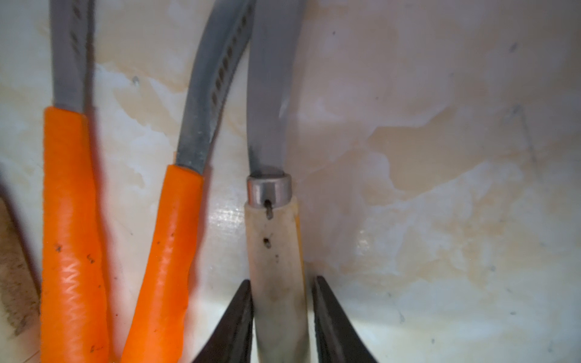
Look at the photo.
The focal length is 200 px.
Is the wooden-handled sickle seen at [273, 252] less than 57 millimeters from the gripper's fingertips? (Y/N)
Y
